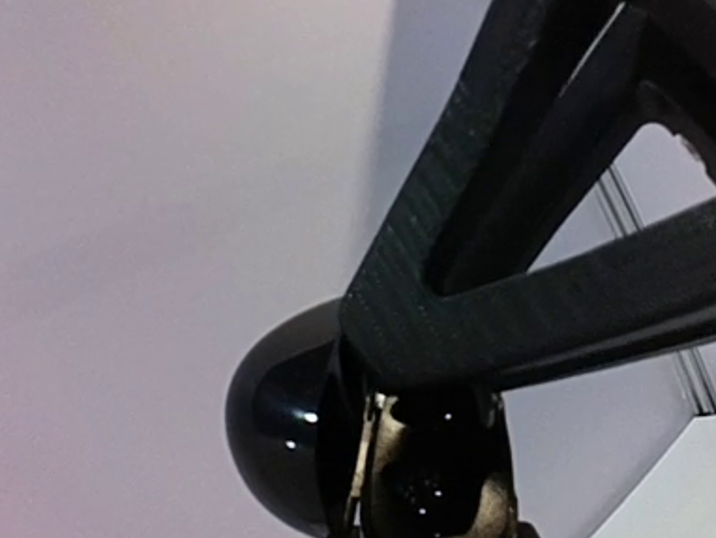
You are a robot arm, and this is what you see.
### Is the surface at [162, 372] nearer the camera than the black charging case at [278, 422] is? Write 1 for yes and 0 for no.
0

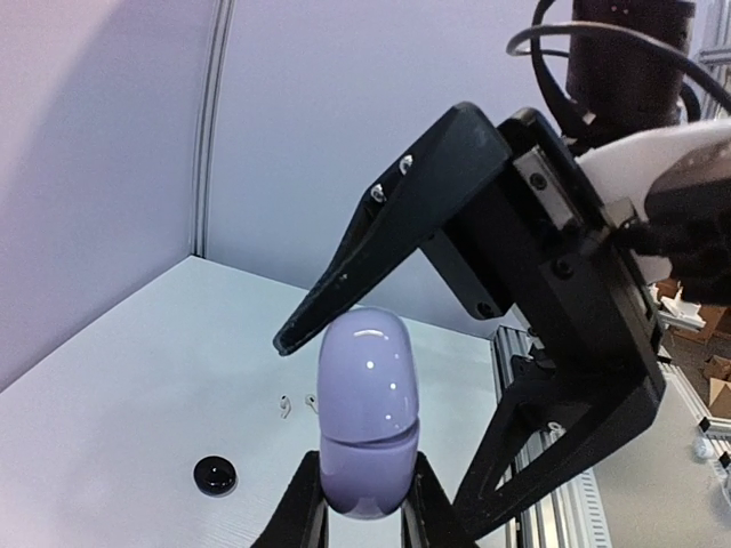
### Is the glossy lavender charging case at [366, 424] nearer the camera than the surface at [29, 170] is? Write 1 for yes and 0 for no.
1

